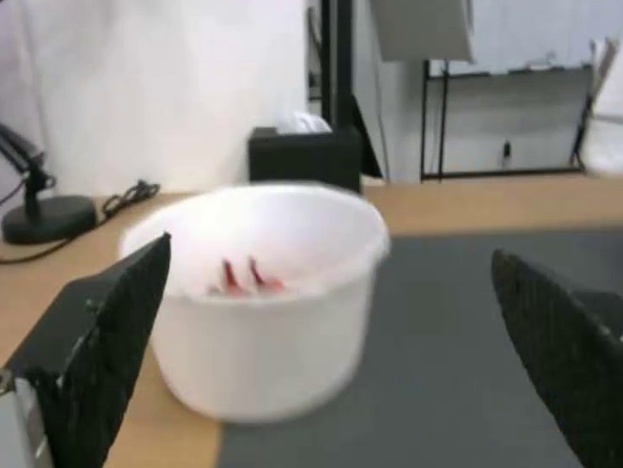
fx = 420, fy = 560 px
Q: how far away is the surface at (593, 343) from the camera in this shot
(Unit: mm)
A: 86 millimetres
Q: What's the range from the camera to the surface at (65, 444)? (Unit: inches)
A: 2.9 inches
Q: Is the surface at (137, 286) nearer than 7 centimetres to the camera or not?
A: No
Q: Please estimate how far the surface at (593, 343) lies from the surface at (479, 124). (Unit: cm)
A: 334.6 centimetres
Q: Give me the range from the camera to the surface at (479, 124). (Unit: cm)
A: 315.2 centimetres
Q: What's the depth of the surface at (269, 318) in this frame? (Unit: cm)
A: 27.3 centimetres
